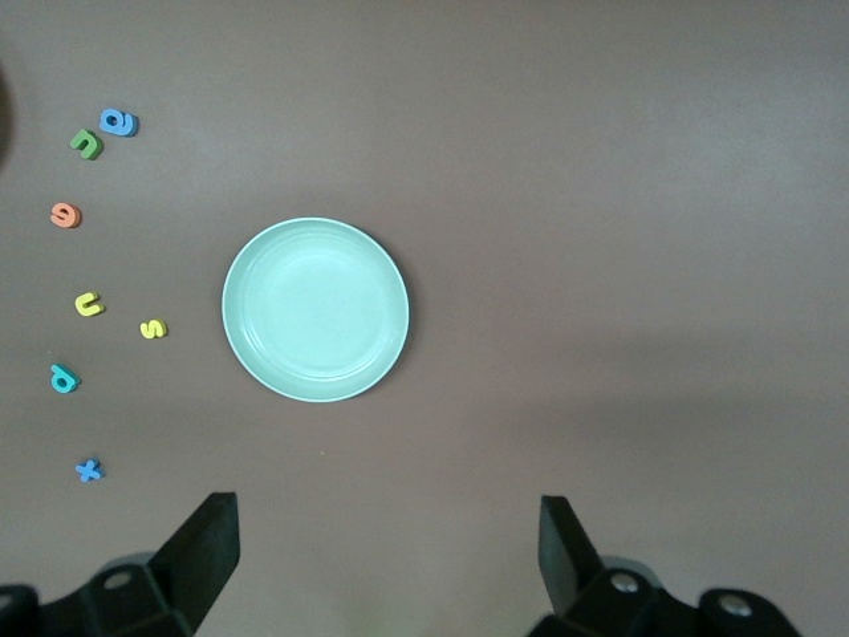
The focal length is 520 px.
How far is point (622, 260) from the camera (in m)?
0.553
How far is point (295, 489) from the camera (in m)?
0.612
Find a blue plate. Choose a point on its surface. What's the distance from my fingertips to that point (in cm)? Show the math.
Where the fingertips would meet: at (394, 507), depth ~ 16.4 cm
Blue plate: at (313, 299), depth ~ 56.3 cm
Forward = object depth - fingertip depth = 56.3 - 16.4 = 39.9 cm
Right of the fingertips ~ -11.4 cm
Down from the fingertips ~ -8.3 cm
Straight-line distance = sqrt(forward**2 + right**2 + down**2) = sqrt(39.9**2 + (-11.4)**2 + (-8.3)**2) = 42.3 cm
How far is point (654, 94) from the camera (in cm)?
52.1
